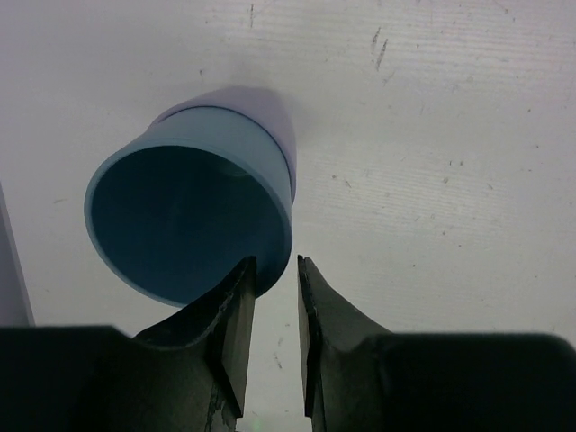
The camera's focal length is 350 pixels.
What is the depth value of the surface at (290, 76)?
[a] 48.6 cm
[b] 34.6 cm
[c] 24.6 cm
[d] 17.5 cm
[c] 24.6 cm
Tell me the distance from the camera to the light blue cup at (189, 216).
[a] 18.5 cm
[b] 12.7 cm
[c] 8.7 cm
[a] 18.5 cm
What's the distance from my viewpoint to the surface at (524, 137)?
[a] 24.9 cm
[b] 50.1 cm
[a] 24.9 cm
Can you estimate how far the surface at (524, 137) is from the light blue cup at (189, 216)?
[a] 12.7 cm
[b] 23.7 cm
[b] 23.7 cm
